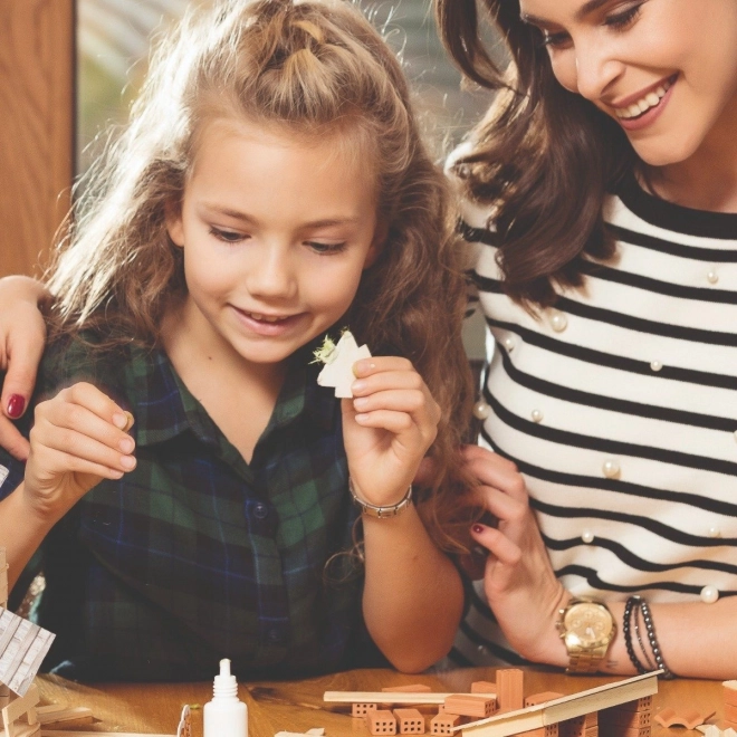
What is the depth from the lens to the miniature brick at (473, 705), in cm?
137.7
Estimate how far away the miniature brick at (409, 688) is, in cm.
142.1
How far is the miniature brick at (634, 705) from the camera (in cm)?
134.1
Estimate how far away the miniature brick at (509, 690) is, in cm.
139.5
